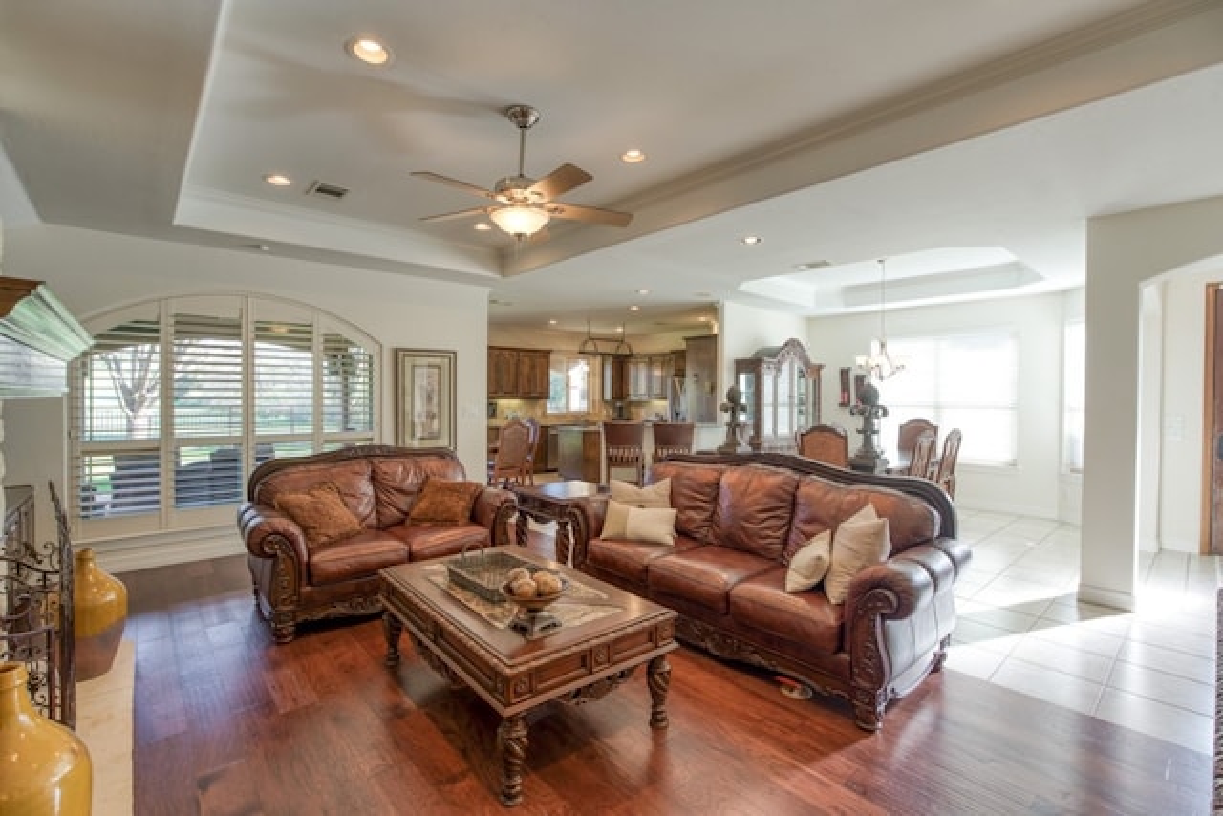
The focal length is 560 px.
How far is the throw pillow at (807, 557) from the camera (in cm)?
276.6
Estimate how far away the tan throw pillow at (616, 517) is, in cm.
370.0
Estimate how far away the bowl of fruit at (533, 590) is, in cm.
213.9
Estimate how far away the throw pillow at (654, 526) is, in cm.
358.8
